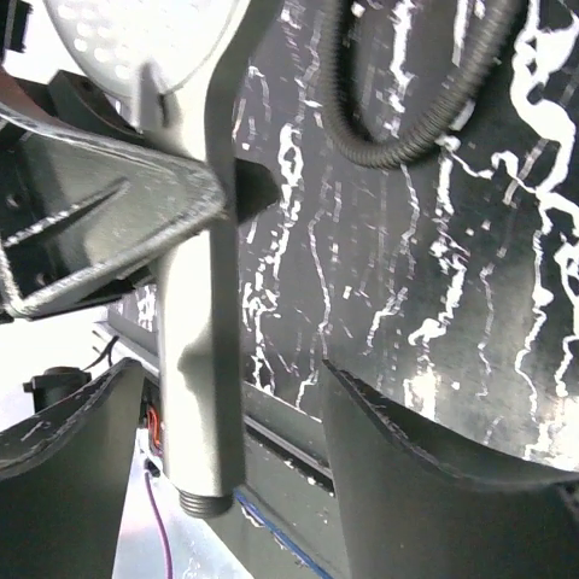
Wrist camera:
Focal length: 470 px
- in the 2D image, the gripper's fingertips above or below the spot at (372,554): Above
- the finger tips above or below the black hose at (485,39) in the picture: Below
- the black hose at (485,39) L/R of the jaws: Right
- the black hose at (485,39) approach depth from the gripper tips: 134 millimeters
